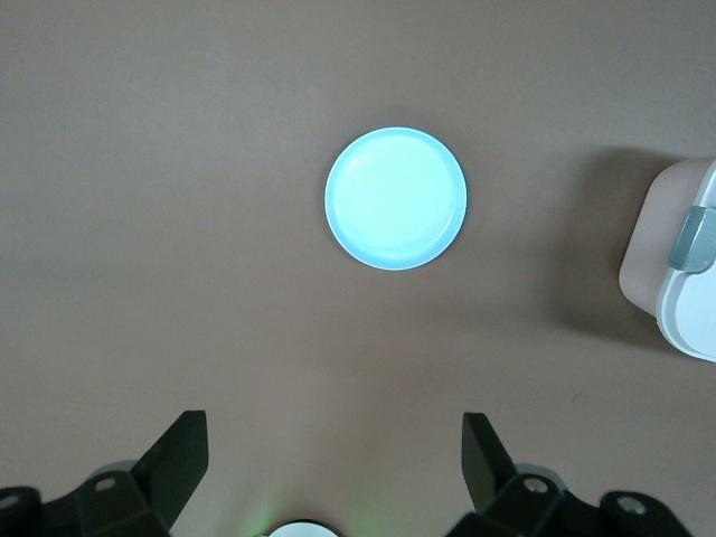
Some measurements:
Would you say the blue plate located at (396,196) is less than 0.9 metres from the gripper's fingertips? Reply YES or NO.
YES

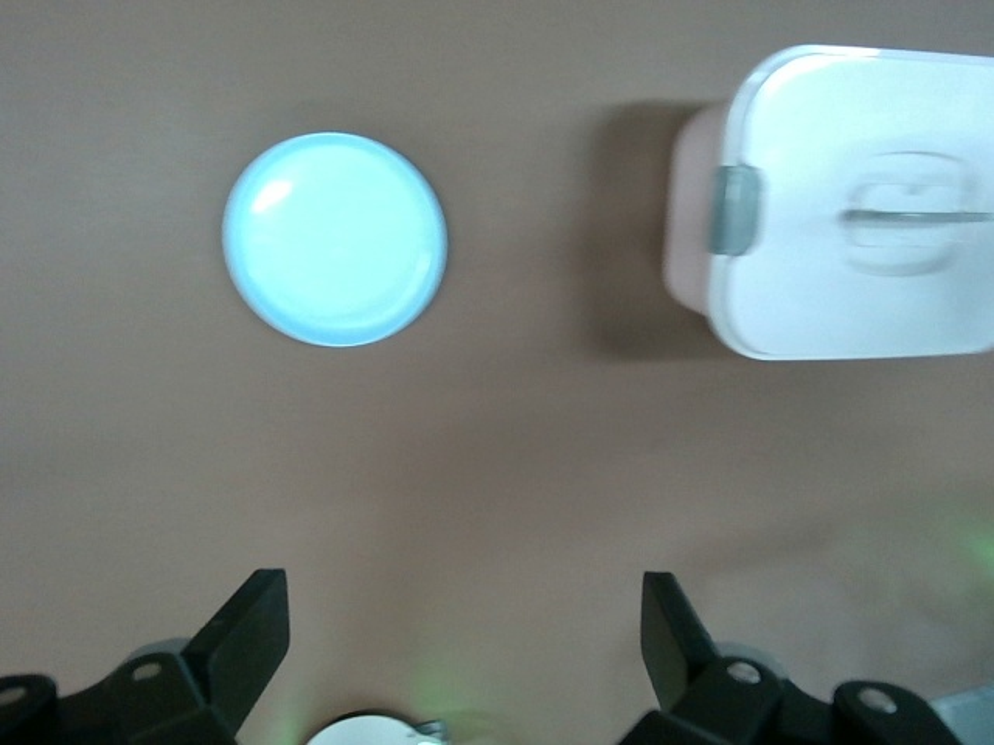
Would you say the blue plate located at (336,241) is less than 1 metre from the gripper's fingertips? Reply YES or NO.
YES

